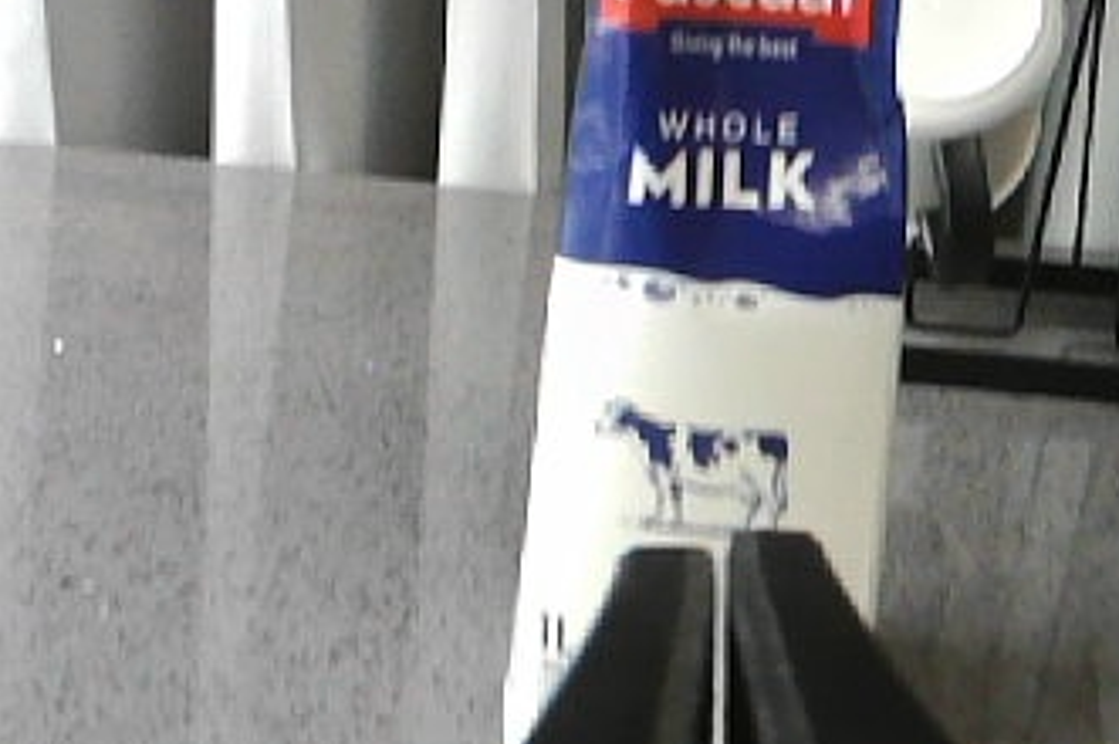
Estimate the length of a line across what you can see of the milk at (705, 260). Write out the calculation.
Real size ~ 6.4 cm
Opposite edges: (563, 245), (902, 282)
Size in pixels = sqrt((902 - 563)**2 + (282 - 245)**2) = 341 px
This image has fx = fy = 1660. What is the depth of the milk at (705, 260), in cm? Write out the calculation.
Distance = focal length * real size / size in pixels = 1660 * 6.4 / 341 = 31.2 cm
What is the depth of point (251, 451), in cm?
48.0
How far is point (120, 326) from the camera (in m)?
0.566
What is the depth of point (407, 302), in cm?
61.6
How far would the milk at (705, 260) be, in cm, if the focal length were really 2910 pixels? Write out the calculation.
Distance = focal length * real size / size in pixels = 2910 * 6.4 / 341 = 54.6 cm
